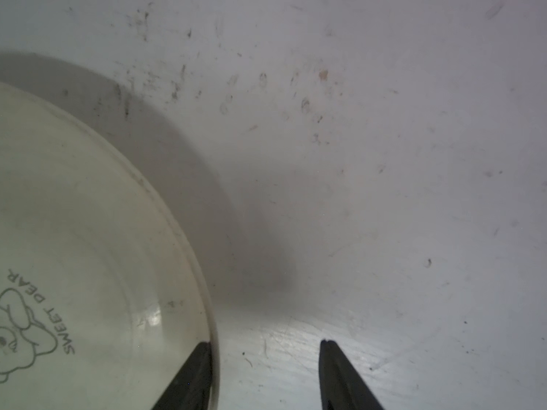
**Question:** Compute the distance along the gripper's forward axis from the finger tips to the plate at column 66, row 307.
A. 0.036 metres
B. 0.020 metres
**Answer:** B.

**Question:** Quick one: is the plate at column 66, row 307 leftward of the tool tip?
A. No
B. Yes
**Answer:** B.

